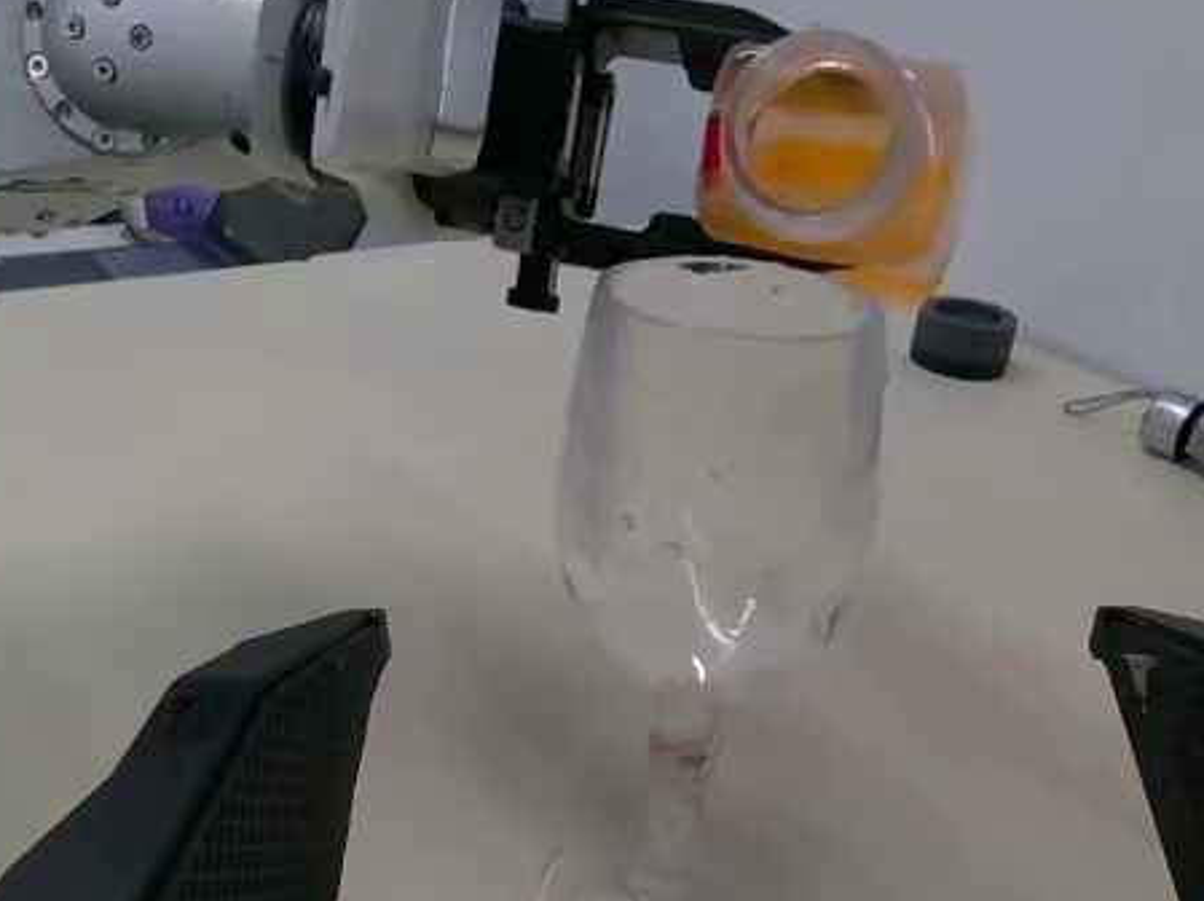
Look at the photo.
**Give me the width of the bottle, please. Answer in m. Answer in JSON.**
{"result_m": 0.06}

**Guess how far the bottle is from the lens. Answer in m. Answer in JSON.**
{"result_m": 0.23}

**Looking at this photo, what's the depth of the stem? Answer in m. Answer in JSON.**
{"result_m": 0.24}

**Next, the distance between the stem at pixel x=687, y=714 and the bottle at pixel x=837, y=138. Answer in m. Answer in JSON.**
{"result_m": 0.13}

